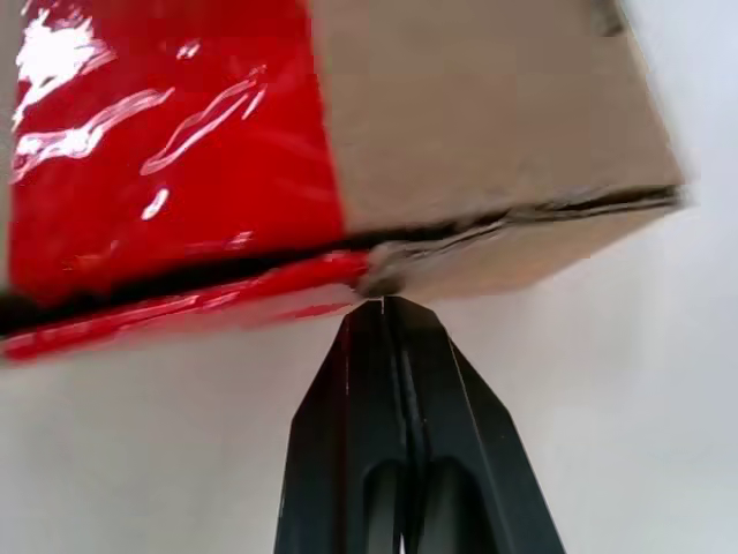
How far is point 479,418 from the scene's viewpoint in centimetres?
6.3

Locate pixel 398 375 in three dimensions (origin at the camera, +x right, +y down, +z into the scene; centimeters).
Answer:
(0.6, 1.5, 6.8)

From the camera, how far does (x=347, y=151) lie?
0.066m

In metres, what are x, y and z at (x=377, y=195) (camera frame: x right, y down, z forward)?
(0.002, -0.012, 0.064)

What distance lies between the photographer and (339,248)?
6.5cm

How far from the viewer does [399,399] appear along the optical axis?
0.065 m

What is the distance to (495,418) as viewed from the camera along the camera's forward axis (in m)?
0.064

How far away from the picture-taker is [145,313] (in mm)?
61

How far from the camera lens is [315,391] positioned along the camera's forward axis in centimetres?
6.7

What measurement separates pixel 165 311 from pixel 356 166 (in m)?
0.034

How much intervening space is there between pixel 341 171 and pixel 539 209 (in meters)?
0.031

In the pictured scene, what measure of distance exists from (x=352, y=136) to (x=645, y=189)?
0.054 meters

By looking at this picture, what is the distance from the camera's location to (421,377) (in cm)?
6.6

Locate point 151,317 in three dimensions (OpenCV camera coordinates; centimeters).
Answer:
(-2.9, 0.6, 6.3)

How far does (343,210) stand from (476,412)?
3.4 cm

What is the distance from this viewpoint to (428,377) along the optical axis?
0.217 ft
